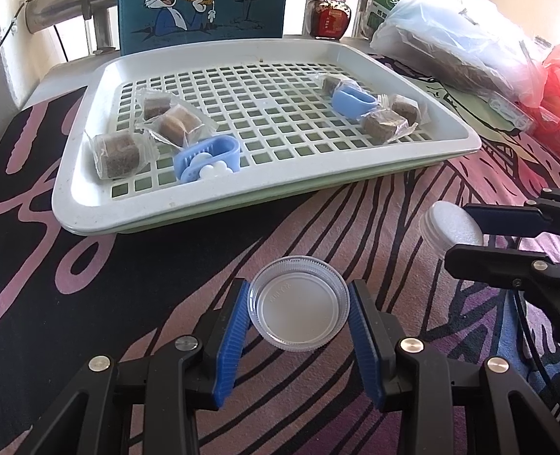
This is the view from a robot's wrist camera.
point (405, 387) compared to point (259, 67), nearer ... point (405, 387)
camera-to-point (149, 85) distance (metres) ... 0.262
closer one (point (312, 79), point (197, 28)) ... point (312, 79)
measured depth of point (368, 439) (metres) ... 0.101
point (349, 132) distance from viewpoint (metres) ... 0.229
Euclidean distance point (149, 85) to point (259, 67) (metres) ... 0.126
